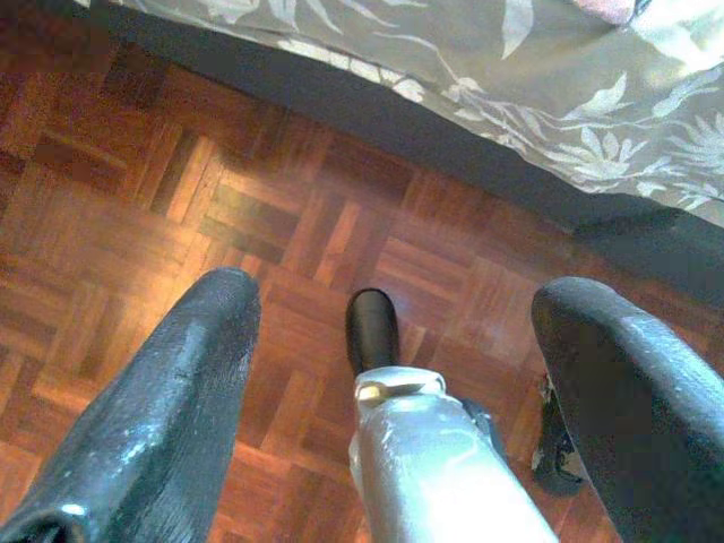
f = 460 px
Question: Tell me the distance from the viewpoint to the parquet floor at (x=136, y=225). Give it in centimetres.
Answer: 64.6 centimetres

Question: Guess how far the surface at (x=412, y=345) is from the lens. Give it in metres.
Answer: 0.677 metres

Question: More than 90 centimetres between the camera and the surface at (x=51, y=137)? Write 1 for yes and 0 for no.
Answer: 0

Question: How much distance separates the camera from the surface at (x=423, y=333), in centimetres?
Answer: 67.6 centimetres

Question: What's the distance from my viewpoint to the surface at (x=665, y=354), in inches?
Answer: 2.6 inches

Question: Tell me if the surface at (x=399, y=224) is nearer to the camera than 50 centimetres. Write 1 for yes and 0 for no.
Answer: 0

